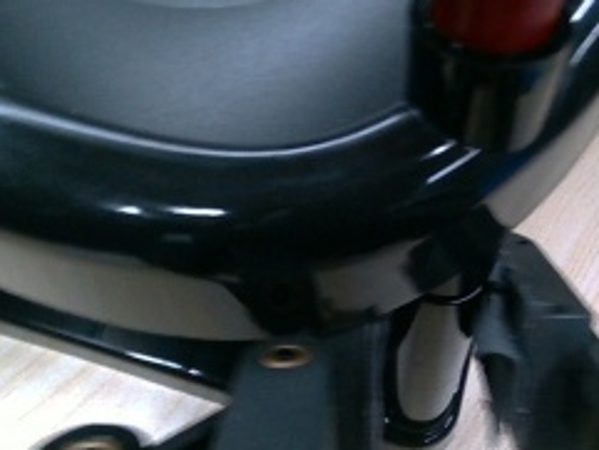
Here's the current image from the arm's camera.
which is deeper point <548, 277> or point <587, 249>
Reply in plain English.
From the camera's viewpoint, the farther of point <548, 277> and point <587, 249> is point <587, 249>.
What's the distance to point <326, 210> from the camera position? Reply in plain English.
Point <326, 210> has a depth from the camera of 6.2 centimetres.
What's the distance to point <212, 162> from the camera position? Reply in plain English.
Looking through the camera, point <212, 162> is about 6.4 centimetres away.
Between point <470, 205> and point <212, 162>, how far is it? Reply in plain English.
Point <212, 162> and point <470, 205> are 3.0 centimetres apart.
